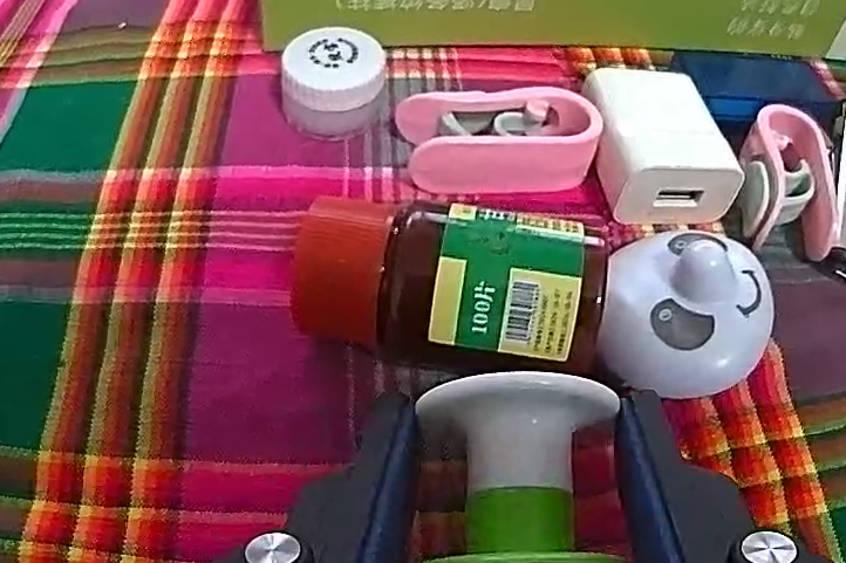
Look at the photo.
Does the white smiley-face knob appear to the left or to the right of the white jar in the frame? right
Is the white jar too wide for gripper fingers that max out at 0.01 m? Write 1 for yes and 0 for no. 1
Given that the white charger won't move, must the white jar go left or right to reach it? right
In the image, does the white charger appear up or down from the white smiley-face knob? up
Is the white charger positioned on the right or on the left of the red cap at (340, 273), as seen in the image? right
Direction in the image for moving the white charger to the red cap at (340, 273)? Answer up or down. down
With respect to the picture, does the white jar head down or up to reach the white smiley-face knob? down
